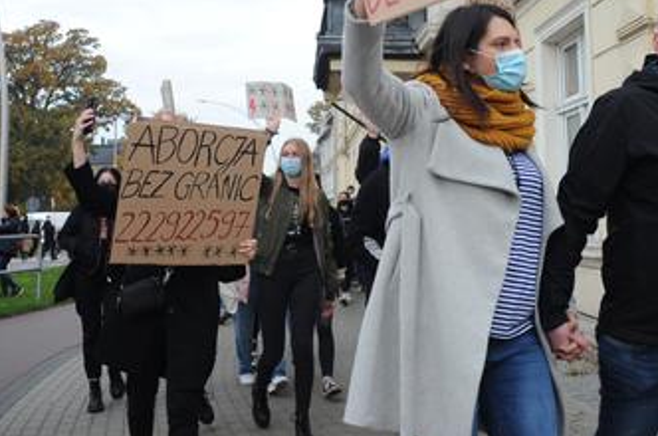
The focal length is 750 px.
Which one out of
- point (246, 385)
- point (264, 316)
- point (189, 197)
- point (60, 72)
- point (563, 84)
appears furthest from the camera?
point (60, 72)

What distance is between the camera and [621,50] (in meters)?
6.63

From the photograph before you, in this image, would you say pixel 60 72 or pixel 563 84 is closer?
pixel 563 84

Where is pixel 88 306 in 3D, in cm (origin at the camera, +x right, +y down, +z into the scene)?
(-183, 65, 611)

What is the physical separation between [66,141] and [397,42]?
114ft

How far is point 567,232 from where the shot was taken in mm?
2392

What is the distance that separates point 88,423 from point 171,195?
8.69 feet

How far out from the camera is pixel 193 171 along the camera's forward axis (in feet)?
13.6

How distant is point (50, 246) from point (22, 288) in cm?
1330

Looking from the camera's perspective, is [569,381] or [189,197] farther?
[569,381]

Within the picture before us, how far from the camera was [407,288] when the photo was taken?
226 centimetres

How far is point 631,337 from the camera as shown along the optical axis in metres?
2.39

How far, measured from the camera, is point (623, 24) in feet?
21.2

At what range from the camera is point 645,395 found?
7.97ft

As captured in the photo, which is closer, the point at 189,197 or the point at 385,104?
the point at 385,104

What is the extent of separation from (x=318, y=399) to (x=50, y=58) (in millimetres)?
46590

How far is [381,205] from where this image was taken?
472 centimetres

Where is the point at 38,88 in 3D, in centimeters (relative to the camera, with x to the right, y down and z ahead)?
(-1780, -815, 4780)

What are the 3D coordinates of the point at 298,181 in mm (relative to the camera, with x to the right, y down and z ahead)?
(-215, -280, 5587)

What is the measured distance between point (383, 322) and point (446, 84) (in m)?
0.77

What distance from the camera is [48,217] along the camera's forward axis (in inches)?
1468

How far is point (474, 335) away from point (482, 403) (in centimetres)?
29

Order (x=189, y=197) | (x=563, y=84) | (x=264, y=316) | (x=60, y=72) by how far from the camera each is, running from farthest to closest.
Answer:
1. (x=60, y=72)
2. (x=563, y=84)
3. (x=264, y=316)
4. (x=189, y=197)
